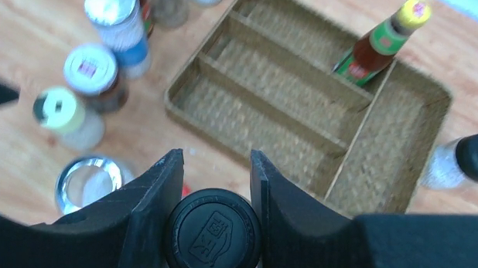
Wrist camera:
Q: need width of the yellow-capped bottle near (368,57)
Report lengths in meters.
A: About 0.040 meters.
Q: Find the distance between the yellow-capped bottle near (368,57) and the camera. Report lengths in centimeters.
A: The camera is 43.3 centimeters from the yellow-capped bottle near (368,57).
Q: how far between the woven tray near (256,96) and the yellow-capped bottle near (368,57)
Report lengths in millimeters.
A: It comes to 156 millimeters.
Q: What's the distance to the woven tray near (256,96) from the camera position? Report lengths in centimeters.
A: It's roughly 46.5 centimeters from the lens.
